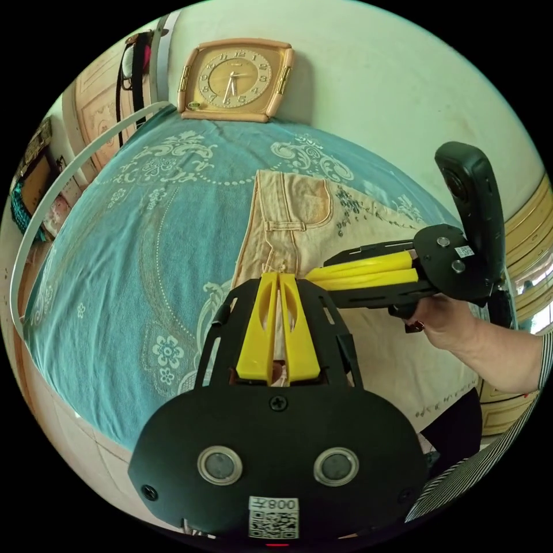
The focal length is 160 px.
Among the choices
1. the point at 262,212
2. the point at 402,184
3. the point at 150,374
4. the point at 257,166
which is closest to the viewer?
the point at 150,374

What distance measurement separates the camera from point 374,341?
0.221 meters

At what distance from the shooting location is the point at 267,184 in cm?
27.4

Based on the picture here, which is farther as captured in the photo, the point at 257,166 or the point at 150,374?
the point at 257,166

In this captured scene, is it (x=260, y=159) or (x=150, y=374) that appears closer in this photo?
(x=150, y=374)

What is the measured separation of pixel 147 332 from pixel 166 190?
265mm

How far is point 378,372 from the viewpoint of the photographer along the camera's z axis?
0.204 metres

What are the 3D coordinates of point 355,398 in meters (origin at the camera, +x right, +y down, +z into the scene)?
(0.028, 0.043, 0.047)

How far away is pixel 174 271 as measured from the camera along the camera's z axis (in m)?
0.202

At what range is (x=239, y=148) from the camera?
336 mm

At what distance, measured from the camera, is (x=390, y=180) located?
0.476 metres

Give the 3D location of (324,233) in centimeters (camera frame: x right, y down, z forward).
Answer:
(7.9, -8.7, 27.3)

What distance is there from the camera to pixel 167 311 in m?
0.181

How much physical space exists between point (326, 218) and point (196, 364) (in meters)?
0.312

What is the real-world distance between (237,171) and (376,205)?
0.351 meters

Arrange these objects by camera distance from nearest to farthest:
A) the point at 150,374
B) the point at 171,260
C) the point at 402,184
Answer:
the point at 150,374
the point at 171,260
the point at 402,184

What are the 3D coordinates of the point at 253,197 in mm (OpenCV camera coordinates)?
(-48, -155, 271)

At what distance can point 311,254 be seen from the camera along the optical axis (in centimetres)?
25.1

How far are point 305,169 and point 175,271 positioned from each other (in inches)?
14.84

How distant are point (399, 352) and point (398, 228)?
321 millimetres

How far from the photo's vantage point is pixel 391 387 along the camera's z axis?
0.652 feet

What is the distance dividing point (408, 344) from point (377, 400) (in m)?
0.289

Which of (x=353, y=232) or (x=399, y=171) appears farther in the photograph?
(x=399, y=171)
